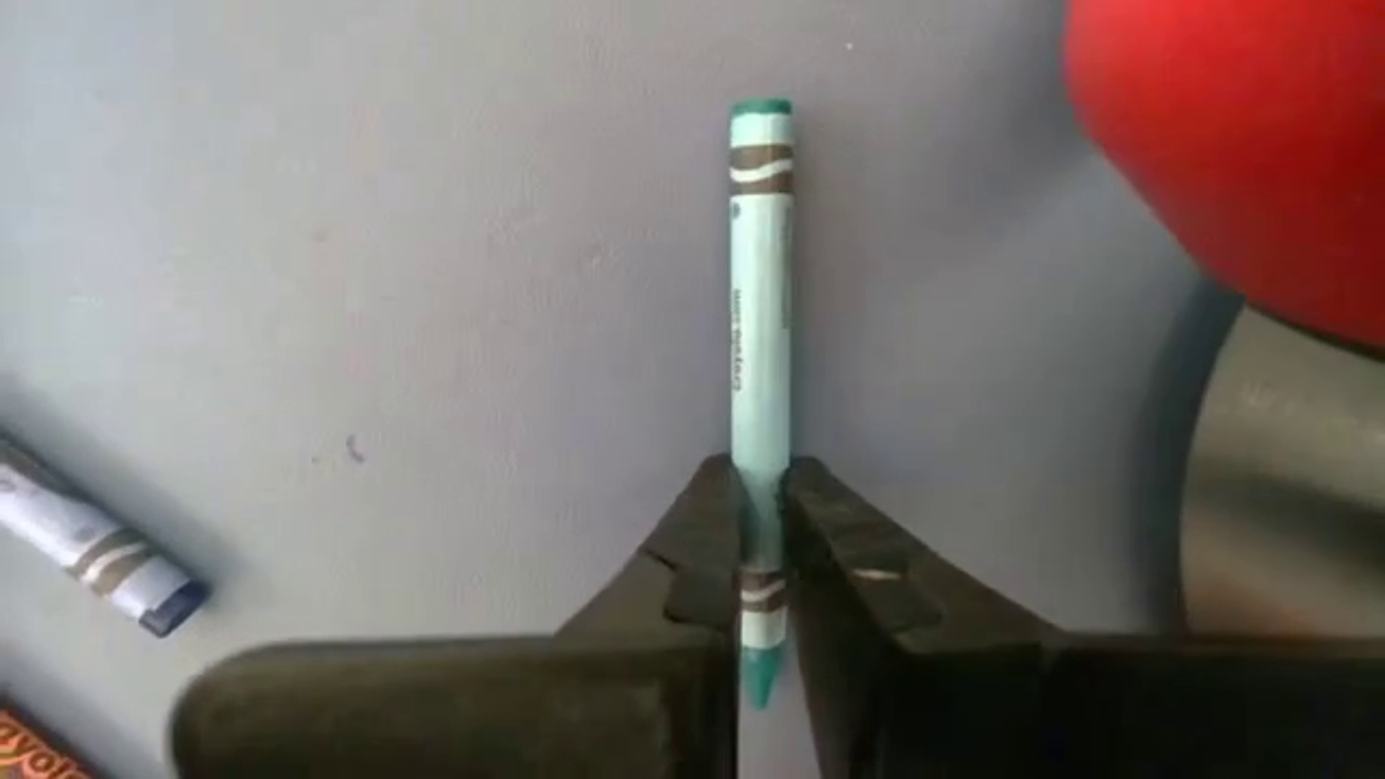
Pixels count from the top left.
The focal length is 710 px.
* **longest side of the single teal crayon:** 3 in
